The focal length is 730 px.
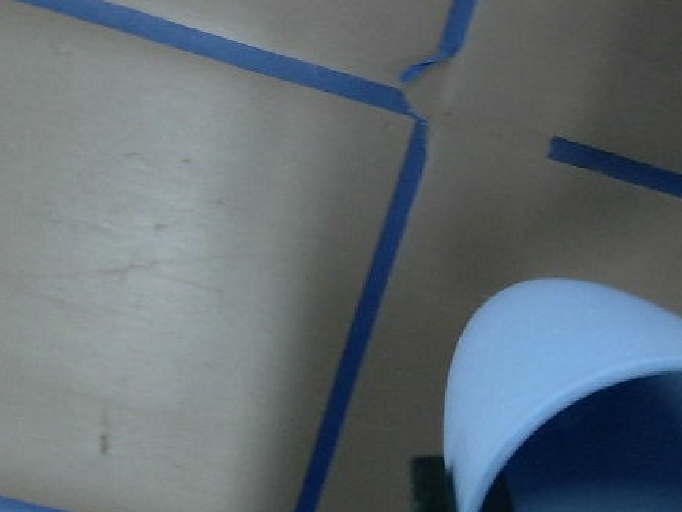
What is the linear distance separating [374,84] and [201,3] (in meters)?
0.080

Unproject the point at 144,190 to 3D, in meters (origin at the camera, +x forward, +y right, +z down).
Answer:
(0.333, -0.087, -0.029)

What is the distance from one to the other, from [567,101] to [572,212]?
0.050m

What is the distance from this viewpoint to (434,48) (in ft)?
1.015

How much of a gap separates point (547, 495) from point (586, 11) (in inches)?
7.92

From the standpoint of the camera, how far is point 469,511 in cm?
12.9

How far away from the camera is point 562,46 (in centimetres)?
30.6

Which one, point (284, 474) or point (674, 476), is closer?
point (674, 476)

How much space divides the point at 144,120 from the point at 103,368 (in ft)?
0.389

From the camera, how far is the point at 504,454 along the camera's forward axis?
13.3 cm

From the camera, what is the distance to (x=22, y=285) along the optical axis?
348mm

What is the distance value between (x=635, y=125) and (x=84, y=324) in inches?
10.50

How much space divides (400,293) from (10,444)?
201 millimetres

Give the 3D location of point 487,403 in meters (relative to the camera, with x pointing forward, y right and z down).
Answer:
(0.158, 0.032, 0.032)

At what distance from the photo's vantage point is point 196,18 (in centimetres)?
31.2

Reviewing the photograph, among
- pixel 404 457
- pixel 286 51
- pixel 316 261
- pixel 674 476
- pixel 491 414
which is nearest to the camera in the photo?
pixel 491 414

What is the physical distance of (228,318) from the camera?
347 millimetres

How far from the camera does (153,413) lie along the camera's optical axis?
36.1 cm

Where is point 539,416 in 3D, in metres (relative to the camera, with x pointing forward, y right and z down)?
(0.134, 0.037, 0.030)

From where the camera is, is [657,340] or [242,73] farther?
[242,73]

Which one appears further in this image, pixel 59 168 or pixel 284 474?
pixel 284 474

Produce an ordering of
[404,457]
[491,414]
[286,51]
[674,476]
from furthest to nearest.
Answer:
[404,457] > [286,51] > [674,476] > [491,414]

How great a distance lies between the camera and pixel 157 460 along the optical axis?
36.8cm
